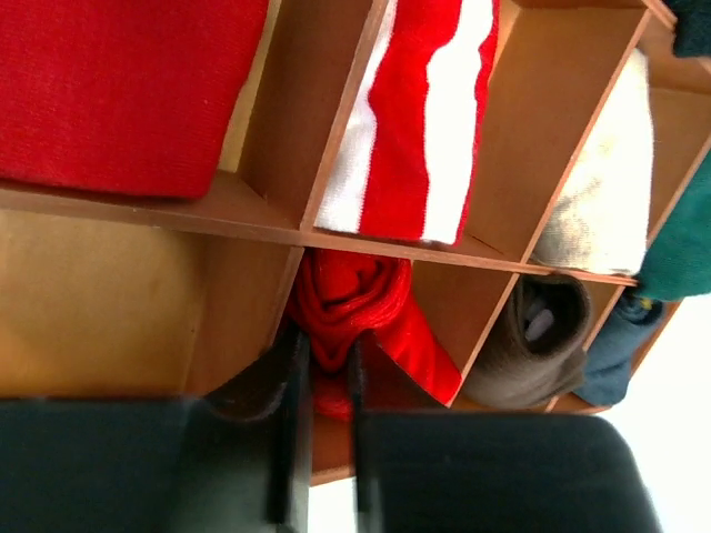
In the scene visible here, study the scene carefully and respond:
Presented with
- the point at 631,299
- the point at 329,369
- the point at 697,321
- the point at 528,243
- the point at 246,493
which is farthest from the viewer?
the point at 697,321

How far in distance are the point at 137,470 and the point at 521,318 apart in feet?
0.474

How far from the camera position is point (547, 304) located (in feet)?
0.530

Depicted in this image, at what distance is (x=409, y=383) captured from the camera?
86mm

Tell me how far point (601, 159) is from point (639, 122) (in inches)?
0.89

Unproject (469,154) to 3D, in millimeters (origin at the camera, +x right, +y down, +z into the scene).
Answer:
(30, -29, 112)

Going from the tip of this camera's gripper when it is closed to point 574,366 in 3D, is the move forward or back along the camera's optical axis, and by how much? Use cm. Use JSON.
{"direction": "forward", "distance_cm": 4.9}

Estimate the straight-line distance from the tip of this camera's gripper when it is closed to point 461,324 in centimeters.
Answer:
4.8

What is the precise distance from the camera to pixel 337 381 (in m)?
0.124

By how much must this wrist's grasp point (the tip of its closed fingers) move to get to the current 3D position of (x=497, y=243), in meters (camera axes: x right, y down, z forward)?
(0.056, -0.027, 0.003)

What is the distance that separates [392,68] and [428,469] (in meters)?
0.089

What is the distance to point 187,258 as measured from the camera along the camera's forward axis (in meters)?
0.133

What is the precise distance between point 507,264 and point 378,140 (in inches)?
2.73

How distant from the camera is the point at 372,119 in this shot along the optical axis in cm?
9.8

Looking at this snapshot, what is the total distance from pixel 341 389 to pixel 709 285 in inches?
7.29

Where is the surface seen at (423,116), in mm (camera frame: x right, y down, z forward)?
(17, -36, 103)

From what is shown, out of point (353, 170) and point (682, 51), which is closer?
point (353, 170)

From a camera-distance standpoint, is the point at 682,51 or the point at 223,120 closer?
the point at 223,120

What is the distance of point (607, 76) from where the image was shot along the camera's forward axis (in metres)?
0.127

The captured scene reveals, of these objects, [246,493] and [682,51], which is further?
[682,51]

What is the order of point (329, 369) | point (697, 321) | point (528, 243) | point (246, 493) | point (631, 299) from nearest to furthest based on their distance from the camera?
point (246, 493)
point (329, 369)
point (528, 243)
point (631, 299)
point (697, 321)

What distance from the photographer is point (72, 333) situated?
126mm

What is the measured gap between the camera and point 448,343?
6.53 inches

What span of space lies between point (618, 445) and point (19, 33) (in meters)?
0.089

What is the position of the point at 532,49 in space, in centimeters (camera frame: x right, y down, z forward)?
(6.1, -7.5, 14.6)

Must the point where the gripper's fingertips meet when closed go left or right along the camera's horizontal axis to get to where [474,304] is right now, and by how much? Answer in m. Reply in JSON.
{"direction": "right", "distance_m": 0.050}

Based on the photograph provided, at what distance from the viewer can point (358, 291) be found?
0.394 ft
